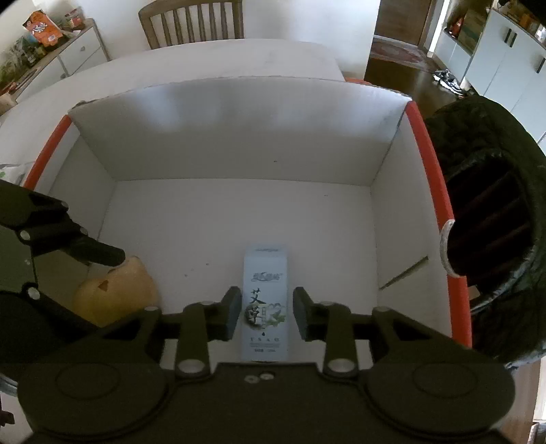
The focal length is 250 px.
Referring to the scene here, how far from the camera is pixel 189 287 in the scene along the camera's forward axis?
0.194 m

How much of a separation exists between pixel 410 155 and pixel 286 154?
9.9 centimetres

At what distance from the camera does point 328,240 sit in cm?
20.7

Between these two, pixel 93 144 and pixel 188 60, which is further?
pixel 188 60

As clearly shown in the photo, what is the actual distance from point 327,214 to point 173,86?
0.161 m

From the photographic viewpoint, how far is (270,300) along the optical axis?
15.0cm

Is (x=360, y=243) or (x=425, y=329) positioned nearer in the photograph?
(x=425, y=329)

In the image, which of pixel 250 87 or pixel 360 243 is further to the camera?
pixel 360 243

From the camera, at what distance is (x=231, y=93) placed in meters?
0.150

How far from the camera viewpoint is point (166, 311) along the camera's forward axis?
186 millimetres

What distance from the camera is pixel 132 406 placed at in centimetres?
3.7

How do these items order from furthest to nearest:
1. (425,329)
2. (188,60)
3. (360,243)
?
(188,60) > (360,243) > (425,329)

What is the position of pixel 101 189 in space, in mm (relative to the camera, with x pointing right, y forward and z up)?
(-172, 218, 45)

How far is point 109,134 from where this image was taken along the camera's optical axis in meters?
0.177

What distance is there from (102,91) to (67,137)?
292mm

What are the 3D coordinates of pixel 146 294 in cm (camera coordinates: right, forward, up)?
(-9.1, 17.0, -4.6)

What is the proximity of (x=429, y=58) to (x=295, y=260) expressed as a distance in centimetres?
299.9

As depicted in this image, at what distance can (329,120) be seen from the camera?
0.162 m

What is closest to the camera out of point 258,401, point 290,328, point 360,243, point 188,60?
point 258,401

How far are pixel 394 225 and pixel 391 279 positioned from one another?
3.8 centimetres

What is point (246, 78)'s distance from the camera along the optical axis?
0.139m

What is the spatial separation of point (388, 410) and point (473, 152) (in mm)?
465

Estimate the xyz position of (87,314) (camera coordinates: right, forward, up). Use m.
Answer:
(-0.135, 0.146, -0.061)
